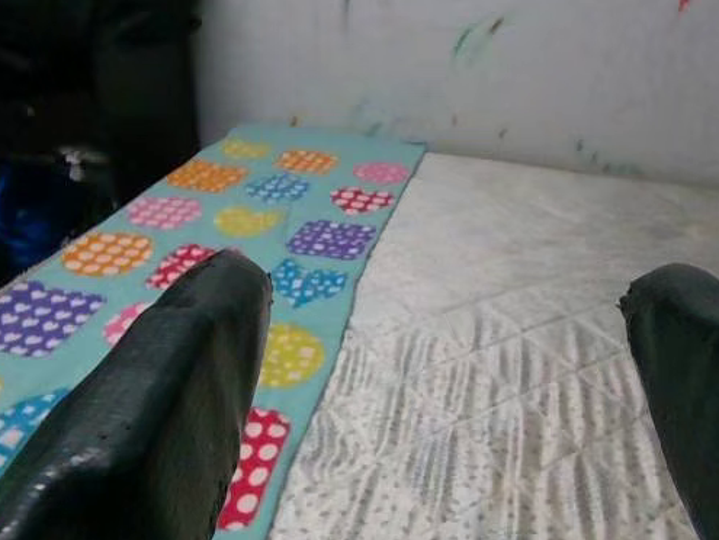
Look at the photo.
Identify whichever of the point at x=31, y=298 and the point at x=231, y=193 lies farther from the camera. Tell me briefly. That would be the point at x=231, y=193.
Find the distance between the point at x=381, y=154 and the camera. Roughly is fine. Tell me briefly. The camera is 1408mm from the point at x=381, y=154.
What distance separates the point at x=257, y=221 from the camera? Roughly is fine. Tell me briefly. Close to 1078mm.
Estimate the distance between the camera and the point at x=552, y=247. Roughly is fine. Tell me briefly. That's 1043mm.
